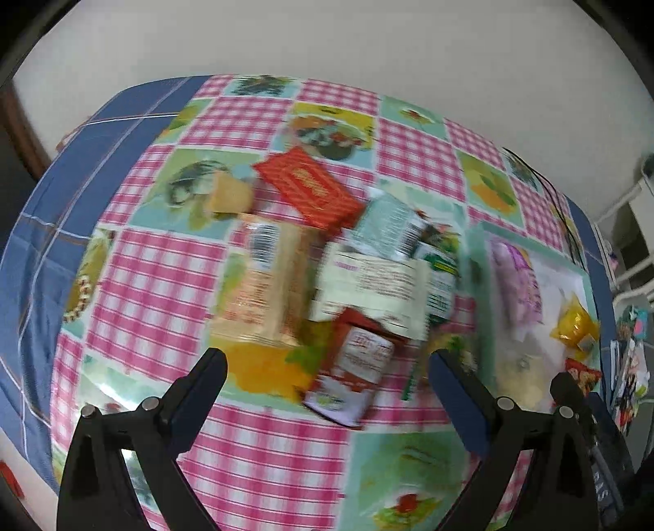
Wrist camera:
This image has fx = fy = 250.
1. What distance is the white packet at [375, 281] from the camera at?
184 millimetres
2. which of the red flat box at [310, 188] and the red-and-white packet at [355, 367] does the camera see from farther away
the red flat box
3. The tan biscuit pack at [266, 286] is how far from the camera?
162 millimetres
